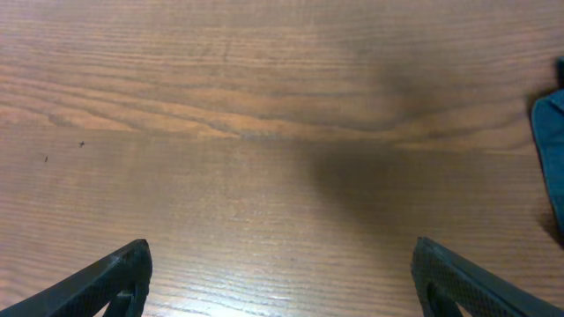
### Which way should you move, and how far in each direction, so you point directly at the navy cloth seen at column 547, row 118?
9 inches to the right, 0 inches up

### The navy cloth — how far ahead of the fingertips along the approach axis?
~6 inches

